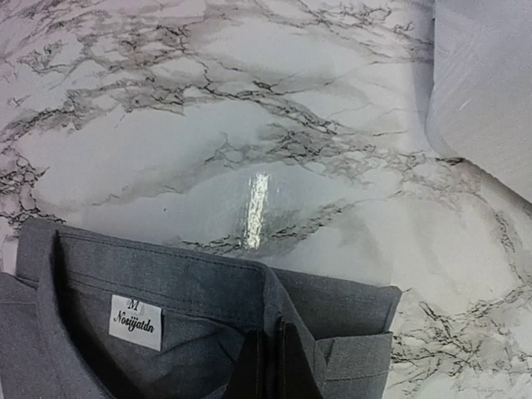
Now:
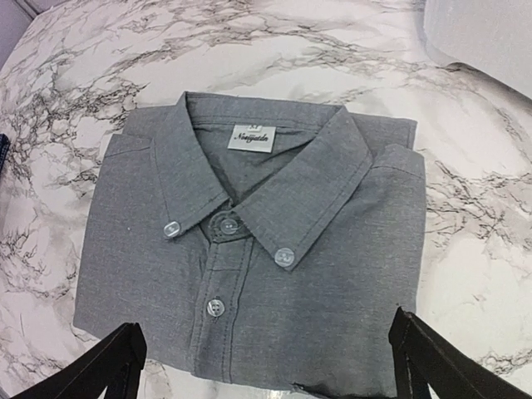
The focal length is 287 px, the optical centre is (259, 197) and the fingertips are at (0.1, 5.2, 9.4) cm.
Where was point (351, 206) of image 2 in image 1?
out of view
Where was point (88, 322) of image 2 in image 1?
out of view
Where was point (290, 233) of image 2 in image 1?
out of view
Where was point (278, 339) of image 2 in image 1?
out of view
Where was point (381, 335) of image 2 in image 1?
out of view
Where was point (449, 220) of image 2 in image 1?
[423, 366]
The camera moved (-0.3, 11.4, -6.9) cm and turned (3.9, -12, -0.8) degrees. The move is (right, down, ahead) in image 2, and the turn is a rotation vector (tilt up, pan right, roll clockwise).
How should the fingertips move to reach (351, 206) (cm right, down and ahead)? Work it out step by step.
Same point in image 1: out of view, so can't triangulate
Depth ≈ 17.8 cm
Right of the camera ≈ 5.9 cm
Down from the camera ≈ 0.6 cm
From the fingertips = (right, down, depth) − fingertips = (5.9, 0.6, 17.8) − (0.1, 5.2, 9.4) = (5.8, -4.6, 8.4) cm
Between the fingers? no
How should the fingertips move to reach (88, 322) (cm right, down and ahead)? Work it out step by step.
Same point in image 1: out of view, so can't triangulate
Depth ≈ 19.5 cm
Right of the camera ≈ -14.3 cm
Down from the camera ≈ 10.4 cm
From the fingertips = (right, down, depth) − fingertips = (-14.3, 10.4, 19.5) − (0.1, 5.2, 9.4) = (-14.4, 5.2, 10.1) cm
Between the fingers? no
